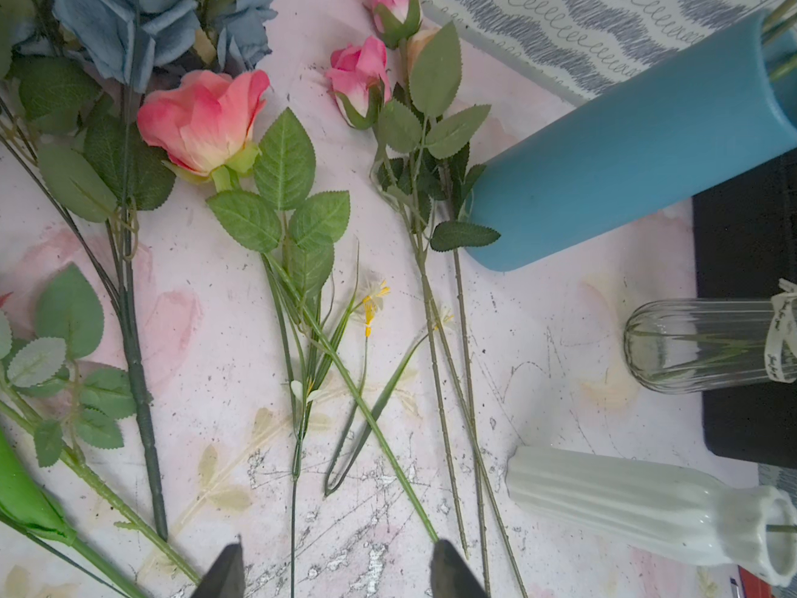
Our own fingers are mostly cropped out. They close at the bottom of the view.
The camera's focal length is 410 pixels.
Query: I need the approach-axis distance from the fingertips to the white vase at (664, 507). In millimetres, please.
Result: 128 mm.
Query: Tell me how much farther the gripper must advance to line up with the blue vase at (696, 121). In millimetres, please.
Result: 190 mm.
Query: Move the jaws to point at the blue vase at (696, 121): how far each way (millimetres)?
Result: 199 mm to the right; 85 mm up.
Query: The gripper must shift which way to line up with the white vase at (664, 507), left or right?
Result: Right.
